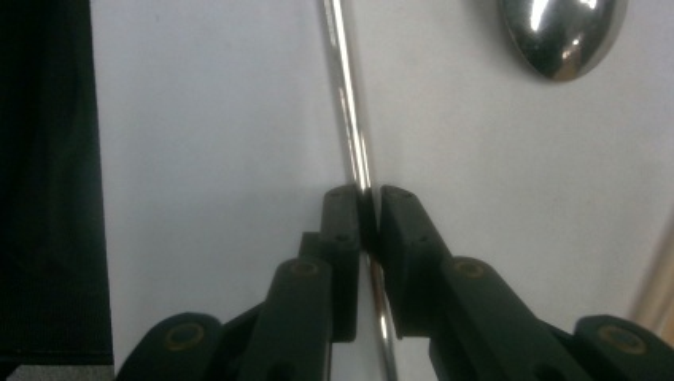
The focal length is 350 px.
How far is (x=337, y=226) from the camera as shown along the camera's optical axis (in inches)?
3.07

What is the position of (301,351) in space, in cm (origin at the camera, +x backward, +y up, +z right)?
(-4.9, -2.3, -0.5)

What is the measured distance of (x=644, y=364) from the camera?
0.049 metres

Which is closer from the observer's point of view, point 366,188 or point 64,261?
point 366,188

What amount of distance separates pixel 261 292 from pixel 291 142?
5.0 cm

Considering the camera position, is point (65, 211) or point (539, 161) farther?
point (65, 211)

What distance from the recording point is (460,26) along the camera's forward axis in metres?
0.102

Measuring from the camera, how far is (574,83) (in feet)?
0.346

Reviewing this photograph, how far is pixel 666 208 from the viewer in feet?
0.366

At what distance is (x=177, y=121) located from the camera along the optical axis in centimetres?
10.3

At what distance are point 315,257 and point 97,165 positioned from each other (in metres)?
0.153

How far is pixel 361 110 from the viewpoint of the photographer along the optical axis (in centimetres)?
10.5

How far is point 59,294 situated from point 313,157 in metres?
0.226

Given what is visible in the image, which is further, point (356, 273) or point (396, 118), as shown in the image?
point (396, 118)

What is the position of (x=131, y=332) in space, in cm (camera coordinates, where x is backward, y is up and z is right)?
(-11.2, -4.6, -6.7)

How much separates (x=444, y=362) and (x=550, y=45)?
9.2 centimetres

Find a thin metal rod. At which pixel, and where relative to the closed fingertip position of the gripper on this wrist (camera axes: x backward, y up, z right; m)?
(347, 102), offset (0.008, 0.035, -0.006)

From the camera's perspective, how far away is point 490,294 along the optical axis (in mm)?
61
